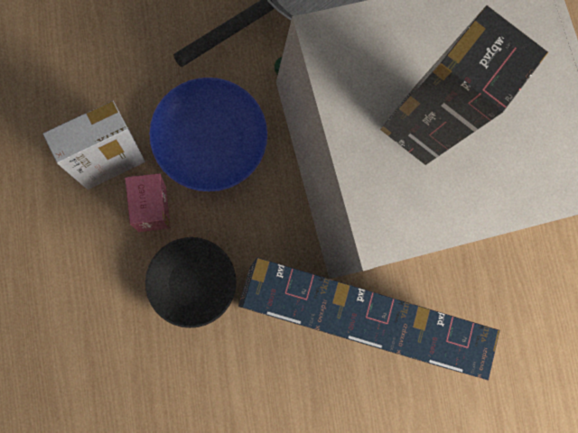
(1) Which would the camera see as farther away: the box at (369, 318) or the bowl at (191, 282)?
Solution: the bowl
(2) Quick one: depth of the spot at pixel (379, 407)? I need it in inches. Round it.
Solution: around 36 in
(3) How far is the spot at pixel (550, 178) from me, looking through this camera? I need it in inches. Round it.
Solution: around 29 in
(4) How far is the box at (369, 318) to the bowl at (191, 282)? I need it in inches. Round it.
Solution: around 11 in
